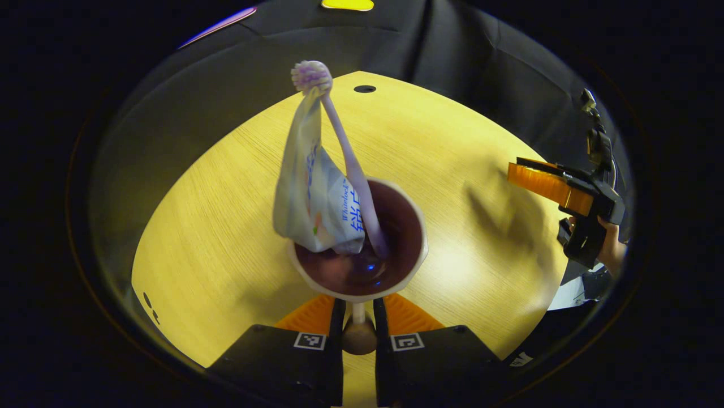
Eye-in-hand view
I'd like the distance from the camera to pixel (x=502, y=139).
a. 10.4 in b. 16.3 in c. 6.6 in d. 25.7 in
a
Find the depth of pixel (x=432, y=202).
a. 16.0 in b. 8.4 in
b
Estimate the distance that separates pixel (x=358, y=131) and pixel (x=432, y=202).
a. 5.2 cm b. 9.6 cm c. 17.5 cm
c
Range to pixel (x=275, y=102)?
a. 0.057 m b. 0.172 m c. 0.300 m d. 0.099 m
c
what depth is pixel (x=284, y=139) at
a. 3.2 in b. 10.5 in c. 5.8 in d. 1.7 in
b
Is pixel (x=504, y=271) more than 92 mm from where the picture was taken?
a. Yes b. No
a
